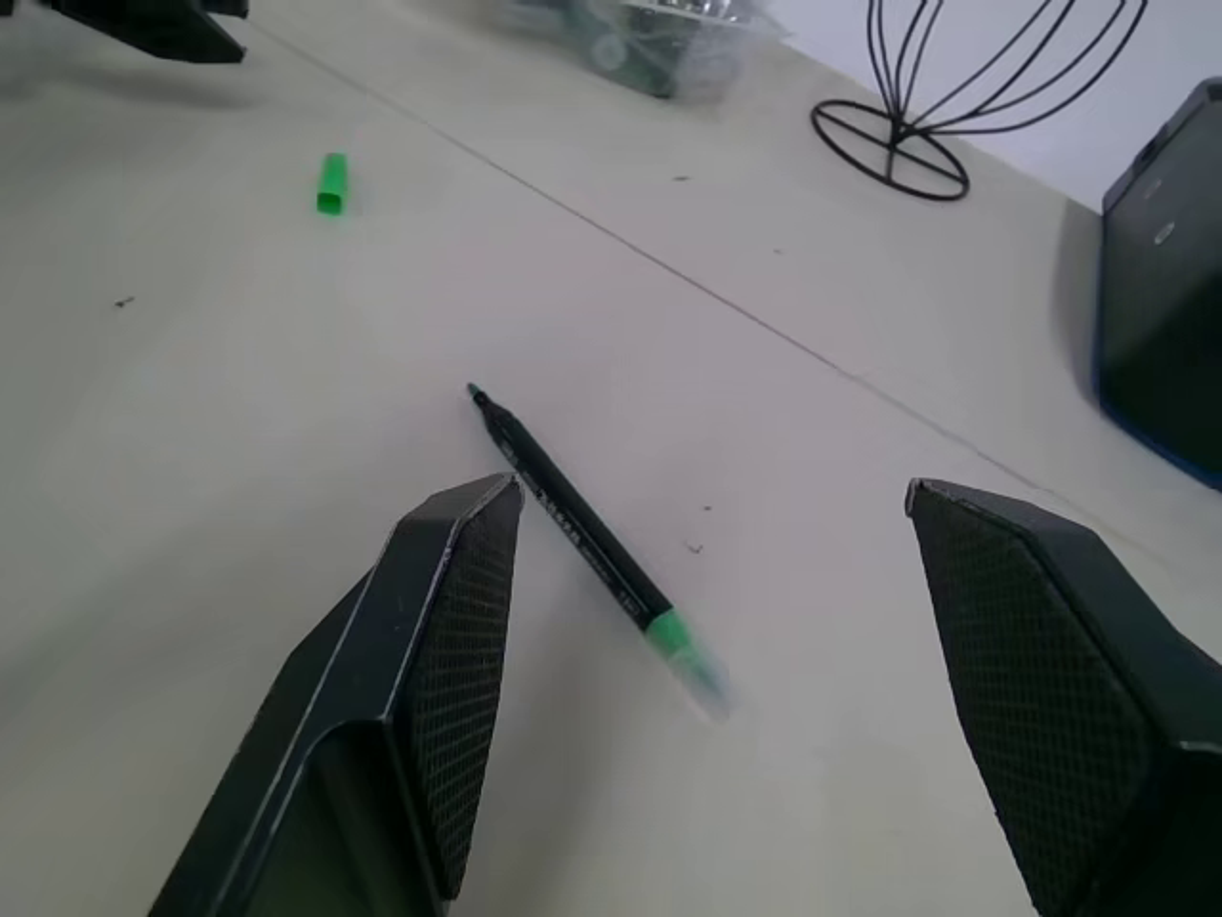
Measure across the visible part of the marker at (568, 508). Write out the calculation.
Actual size ≈ 12.9 cm
Endpoints: (470, 385), (726, 705)
Size in pixels = sqrt((726 - 470)^2 + (705 - 385)^2) = 410 px
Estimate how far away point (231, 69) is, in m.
0.326
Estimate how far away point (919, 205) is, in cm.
48.8
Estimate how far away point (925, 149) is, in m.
0.542
